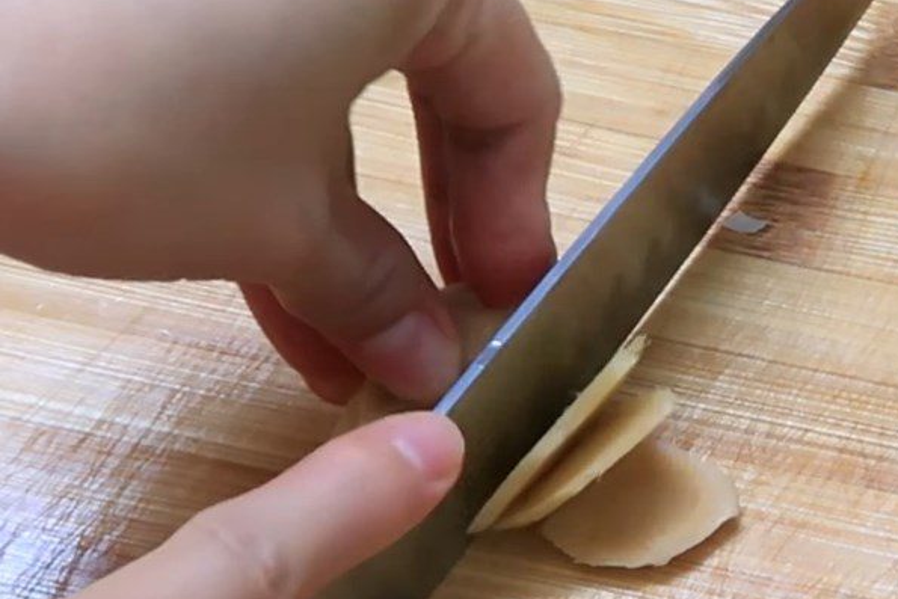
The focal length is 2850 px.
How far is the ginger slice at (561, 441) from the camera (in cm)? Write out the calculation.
Endpoints: (644, 338), (473, 533)
Actual span: about 4.3 cm
Span in the image = sqrt((644 - 473)^2 + (533 - 338)^2) = 259 px
Distance from the camera = focal length * actual span / span in the image = 2850 * 4.3 / 259 = 47.3 cm
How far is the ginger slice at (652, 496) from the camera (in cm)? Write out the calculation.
Endpoints: (581, 565), (711, 462)
Actual span: about 2.8 cm
Span in the image = sqrt((711 - 581)^2 + (565 - 462)^2) = 166 px
Distance from the camera = focal length * actual span / span in the image = 2850 * 2.8 / 166 = 48.1 cm
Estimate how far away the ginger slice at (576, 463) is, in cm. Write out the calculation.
Endpoints: (512, 530), (662, 388)
Actual span: about 3.4 cm
Span in the image = sqrt((662 - 512)^2 + (530 - 388)^2) = 207 px
Distance from the camera = focal length * actual span / span in the image = 2850 * 3.4 / 207 = 46.8 cm
